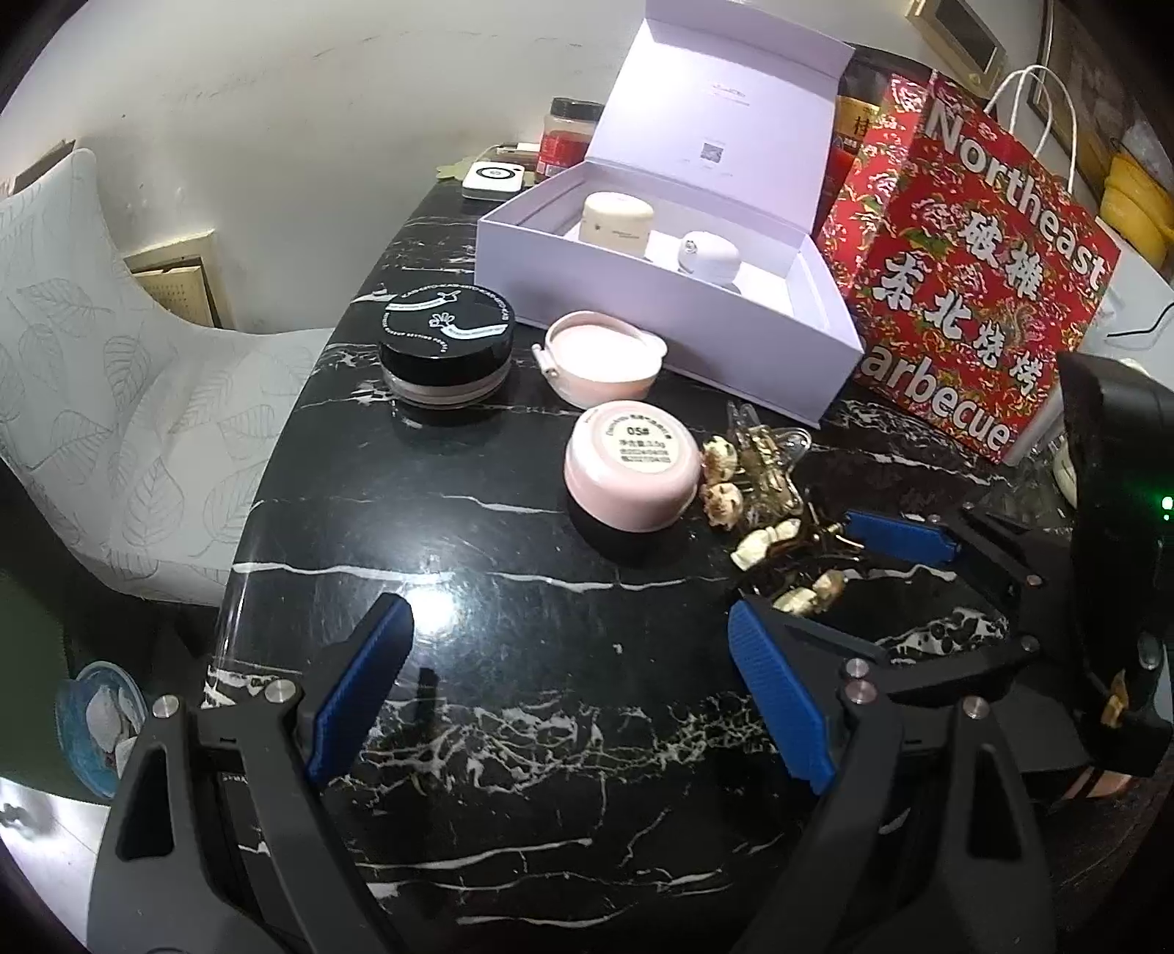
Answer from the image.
The width of the pink round lid at (633, 461) is 0.049 m.
The z-distance from the camera to the pink round lid at (633, 461) is 0.156 m.
